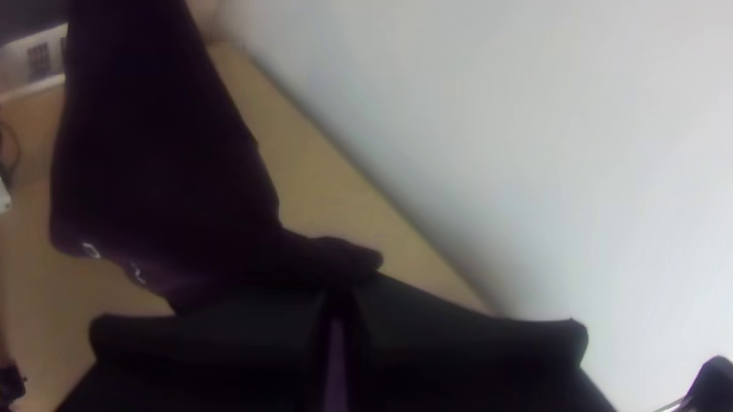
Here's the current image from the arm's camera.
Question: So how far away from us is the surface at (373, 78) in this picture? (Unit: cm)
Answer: Roughly 74 cm

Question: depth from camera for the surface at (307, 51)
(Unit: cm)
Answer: Roughly 84 cm

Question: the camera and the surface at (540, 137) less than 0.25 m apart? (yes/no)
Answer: No

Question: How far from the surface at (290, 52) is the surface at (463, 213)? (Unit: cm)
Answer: Roughly 62 cm

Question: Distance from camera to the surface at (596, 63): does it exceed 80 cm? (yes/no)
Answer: No

